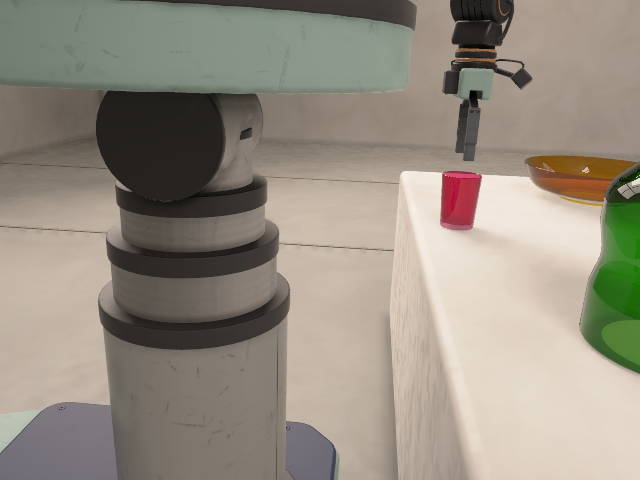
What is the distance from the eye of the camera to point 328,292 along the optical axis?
67.65 inches

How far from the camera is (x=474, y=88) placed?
84.0 cm

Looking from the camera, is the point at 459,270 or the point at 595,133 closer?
the point at 459,270

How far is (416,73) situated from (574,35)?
1.290 metres

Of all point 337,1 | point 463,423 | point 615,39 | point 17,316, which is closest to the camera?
point 337,1

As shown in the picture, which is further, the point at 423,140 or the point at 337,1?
the point at 423,140

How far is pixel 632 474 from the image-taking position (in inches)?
14.70

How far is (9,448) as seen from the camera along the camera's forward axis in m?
0.641

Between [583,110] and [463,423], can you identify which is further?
[583,110]

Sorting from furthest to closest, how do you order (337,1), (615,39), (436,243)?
(615,39) > (436,243) > (337,1)

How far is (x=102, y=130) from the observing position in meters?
0.377

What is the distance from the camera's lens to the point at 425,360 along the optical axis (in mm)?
654

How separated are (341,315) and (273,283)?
1114 mm

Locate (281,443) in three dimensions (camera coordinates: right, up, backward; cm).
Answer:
(-3.6, -18.9, -50.9)

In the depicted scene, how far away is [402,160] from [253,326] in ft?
12.781

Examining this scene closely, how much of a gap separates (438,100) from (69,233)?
11.270 ft

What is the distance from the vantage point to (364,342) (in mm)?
1415

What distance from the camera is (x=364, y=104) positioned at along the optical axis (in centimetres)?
478.7

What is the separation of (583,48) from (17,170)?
14.171 feet

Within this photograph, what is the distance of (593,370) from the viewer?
50.3 cm

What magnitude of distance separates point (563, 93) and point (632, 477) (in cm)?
481.7

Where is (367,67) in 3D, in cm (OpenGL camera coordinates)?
(2.8, 10.2, -32.3)

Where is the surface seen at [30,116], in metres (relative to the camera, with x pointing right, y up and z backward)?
(-2.118, 0.904, -4.011)
